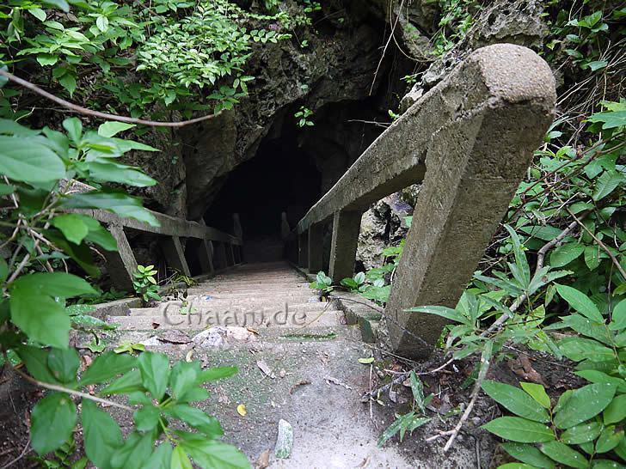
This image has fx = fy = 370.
The small stone at (284, 440) sits 89.4 cm from the camera.
The stone step at (230, 320) sits 165.6 cm from the camera.
The railing post at (468, 183) sits 78.6 cm from the camera.
The green plant at (411, 416) sits 88.9 cm from the camera.
Point (46, 167) sits 51.0 cm from the camera.
Point (622, 176) sits 126.5 cm from the camera.
Point (248, 368) sits 108.9 cm from the camera.
From the lens, point (500, 173) is about 77.3 cm away.
